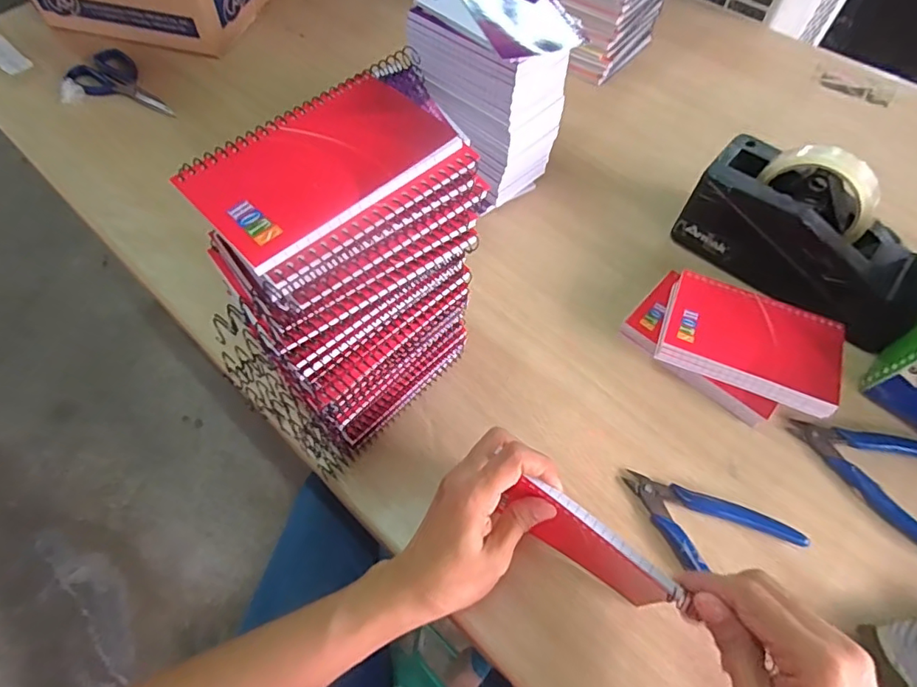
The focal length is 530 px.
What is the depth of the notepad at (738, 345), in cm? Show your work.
Edges: (665, 311), (841, 377)
True size ≈ 15.1 cm
Size in the image = √((841 − 665)² + (377 − 311)²) = 188 px
Depth = focal length × true size ÷ size in the image = 530 × 15.1 ÷ 188 = 42.6 cm
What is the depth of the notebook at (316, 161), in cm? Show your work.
Edges: (214, 228), (413, 101)
True size ≈ 12.5 cm
Size in the image = √((413 − 214)² + (228 − 101)²) = 236 px
Depth = focal length × true size ÷ size in the image = 530 × 12.5 ÷ 236 = 28.1 cm
